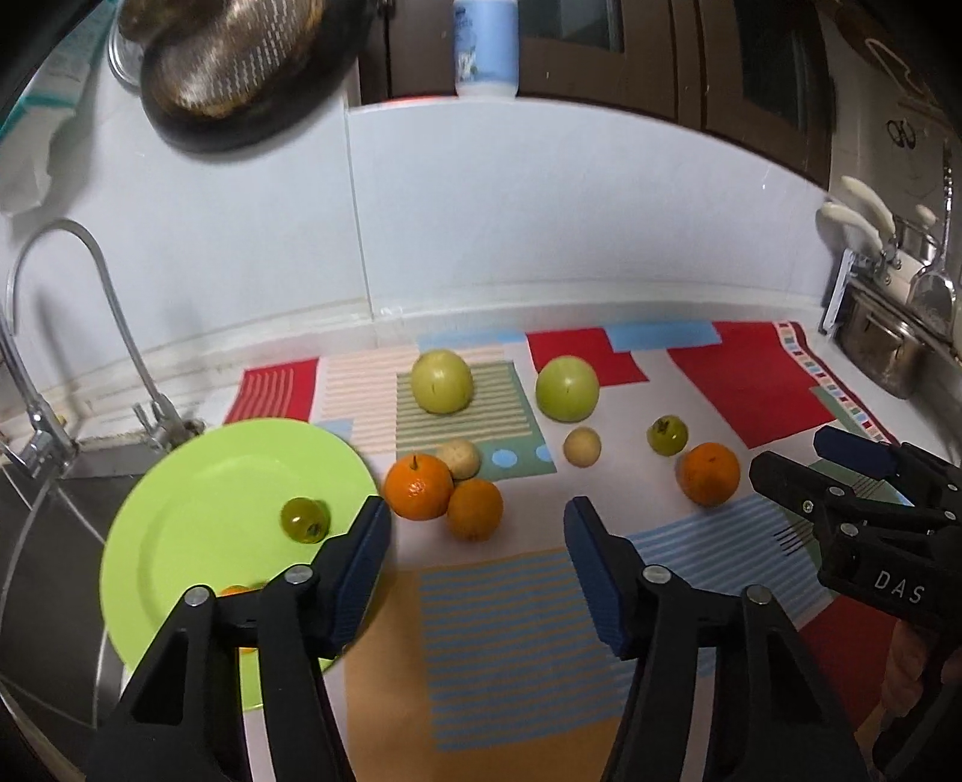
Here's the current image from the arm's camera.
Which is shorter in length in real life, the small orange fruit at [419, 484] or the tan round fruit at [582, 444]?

the tan round fruit

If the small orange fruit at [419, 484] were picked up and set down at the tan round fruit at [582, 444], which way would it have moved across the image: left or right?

right

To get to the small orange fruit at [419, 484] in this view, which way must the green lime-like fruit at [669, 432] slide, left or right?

left

